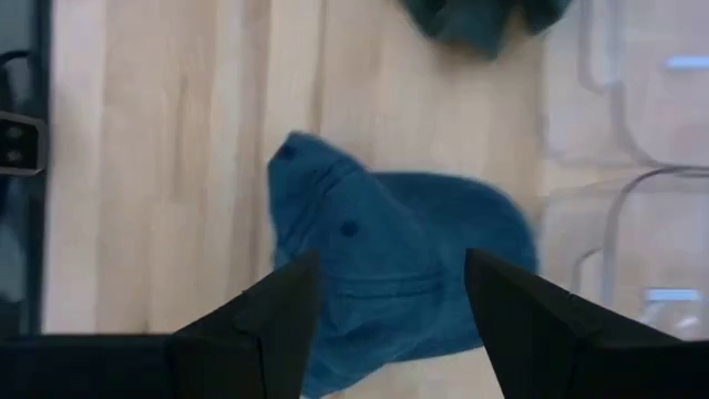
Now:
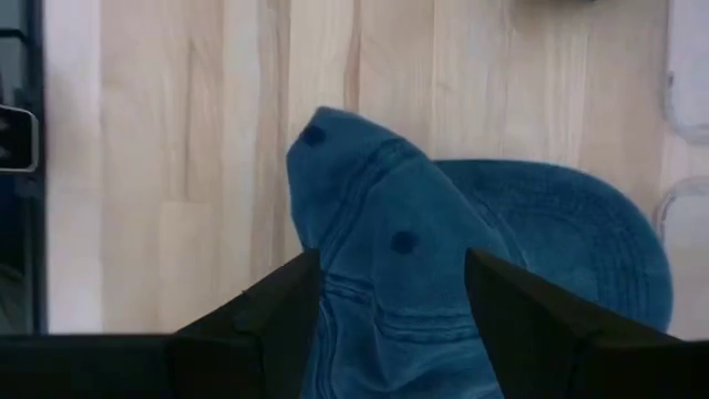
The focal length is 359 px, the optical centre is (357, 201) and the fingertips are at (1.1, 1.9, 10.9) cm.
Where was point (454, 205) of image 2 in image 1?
[386, 203]
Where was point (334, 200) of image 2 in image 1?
[301, 200]
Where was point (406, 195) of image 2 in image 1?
[352, 197]
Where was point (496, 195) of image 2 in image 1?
[420, 199]
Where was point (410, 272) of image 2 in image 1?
[353, 249]
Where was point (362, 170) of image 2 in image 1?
[322, 178]
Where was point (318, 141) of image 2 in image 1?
[290, 156]
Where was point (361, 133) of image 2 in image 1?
[322, 151]
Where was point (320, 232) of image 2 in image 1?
[290, 223]
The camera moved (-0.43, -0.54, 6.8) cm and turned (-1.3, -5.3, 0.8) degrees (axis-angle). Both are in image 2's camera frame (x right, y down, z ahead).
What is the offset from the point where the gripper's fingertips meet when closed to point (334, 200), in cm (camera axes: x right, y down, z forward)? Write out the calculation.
Same point in image 1: (301, 200)
Lens distortion: small
Corrected for the turn = (301, 200) rotated by (1.3, 5.3, -0.8) degrees = (335, 192)
Parallax in y = 192 - 200 = -8 px, too small to triangulate
Estimated depth ≈ 17.2 cm
Right of the camera = (x - centre x) * depth / focal length = (334 - 357) * 17.2 / 359 = -1.1 cm
Down from the camera = (y - centre y) * depth / focal length = (200 - 201) * 17.2 / 359 = 0.0 cm
Offset = (right, down, depth) - fingertips = (-1.1, 0.0, 17.2) - (1.1, 1.9, 10.9) = (-2.2, -1.9, 6.3) cm
Would the fingertips close on that exact spot? no
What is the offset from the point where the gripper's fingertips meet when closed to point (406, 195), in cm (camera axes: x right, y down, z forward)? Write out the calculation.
Same point in image 1: (352, 197)
Lens distortion: small
Corrected for the turn = (352, 197) rotated by (1.3, 5.3, -0.8) degrees = (385, 189)
Parallax in x = 385 - 406 = -21 px
Pixels from centre = 385 - 357 = 28 px
Depth = (focal length * move right - pixels from centre * move ahead) / parallax = (359 * (-0.43) - 28 * 6.8) / (-21) = (-154.37 - 190.4) / (-21) = -344.77 / (-21) = 16.4 cm
Right of the camera = (x - centre x) * depth / focal length = (406 - 357) * 16.4 / 359 = 2.2 cm
Down from the camera = (y - centre y) * depth / focal length = (195 - 201) * 16.4 / 359 = -0.3 cm
Offset = (right, down, depth) - fingertips = (2.2, -0.3, 16.4) - (1.1, 1.9, 10.9) = (1.1, -2.2, 5.5) cm
Would the fingertips close on that exact spot? no
